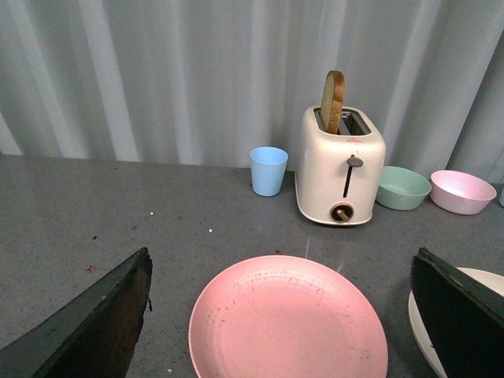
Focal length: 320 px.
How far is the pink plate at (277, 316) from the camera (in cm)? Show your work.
Real size ≈ 22.6 cm
Opposite edges: (191, 316), (377, 316)
Apparent size = 377 - 191 = 186 px
Distance = focal length * real size / apparent size = 320 * 22.6 / 186 = 38.9 cm
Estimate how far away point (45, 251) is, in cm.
49.7
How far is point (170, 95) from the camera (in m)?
0.694
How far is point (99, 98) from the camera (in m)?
0.718
